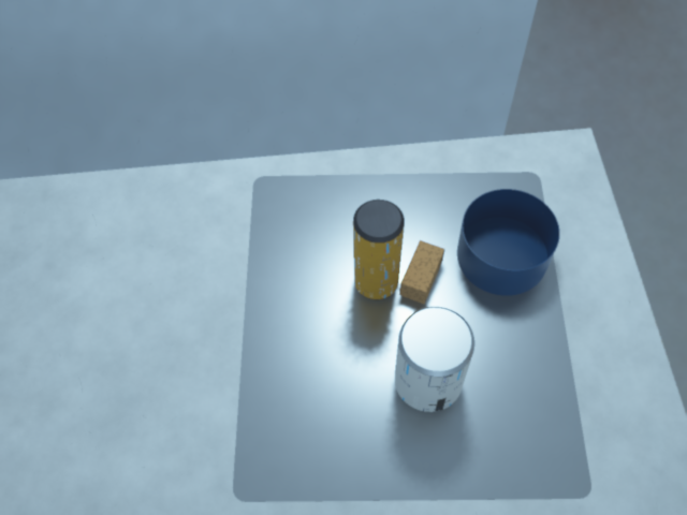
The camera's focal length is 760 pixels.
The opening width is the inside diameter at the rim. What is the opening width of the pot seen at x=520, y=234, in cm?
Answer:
approx. 11 centimeters
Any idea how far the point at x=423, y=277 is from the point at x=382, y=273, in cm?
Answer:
approx. 6 centimeters
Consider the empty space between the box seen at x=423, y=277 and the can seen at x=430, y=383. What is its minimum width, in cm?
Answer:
approx. 6 centimeters
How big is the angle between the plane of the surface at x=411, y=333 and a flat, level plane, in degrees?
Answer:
approx. 0°
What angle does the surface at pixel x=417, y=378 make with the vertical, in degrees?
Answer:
approx. 0°
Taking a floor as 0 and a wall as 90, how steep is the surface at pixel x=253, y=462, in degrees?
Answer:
approx. 0°
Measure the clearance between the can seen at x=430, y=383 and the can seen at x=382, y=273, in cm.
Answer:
approx. 7 centimeters
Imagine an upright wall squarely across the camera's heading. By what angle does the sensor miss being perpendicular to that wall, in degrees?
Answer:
approx. 30°
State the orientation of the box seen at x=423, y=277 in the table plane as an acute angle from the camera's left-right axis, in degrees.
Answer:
approx. 66°
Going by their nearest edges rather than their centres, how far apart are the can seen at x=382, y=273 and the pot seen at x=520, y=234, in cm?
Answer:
approx. 7 centimeters
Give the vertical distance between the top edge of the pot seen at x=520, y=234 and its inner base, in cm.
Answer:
approx. 6 centimeters
